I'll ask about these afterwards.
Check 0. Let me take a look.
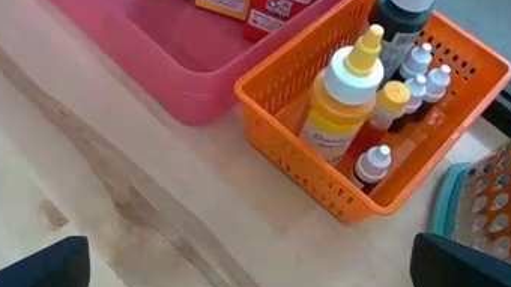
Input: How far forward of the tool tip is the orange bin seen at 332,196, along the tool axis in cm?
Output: Looks like 17.0 centimeters.
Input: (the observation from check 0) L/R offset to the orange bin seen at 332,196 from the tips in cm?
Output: Estimate: 5.7 centimeters to the right.
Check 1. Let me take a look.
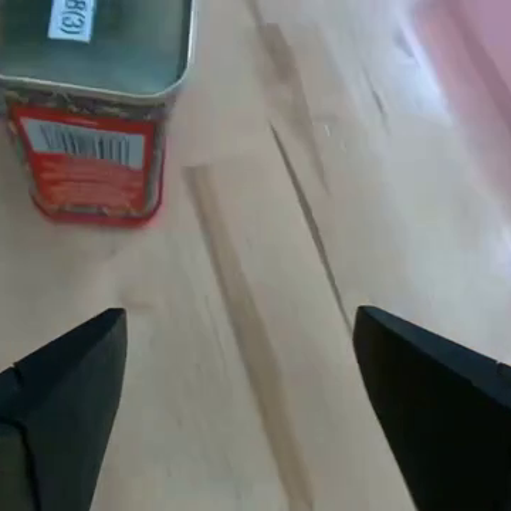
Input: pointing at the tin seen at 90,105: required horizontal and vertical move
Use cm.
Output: Move 3.8 centimeters to the left and 5.0 centimeters up.
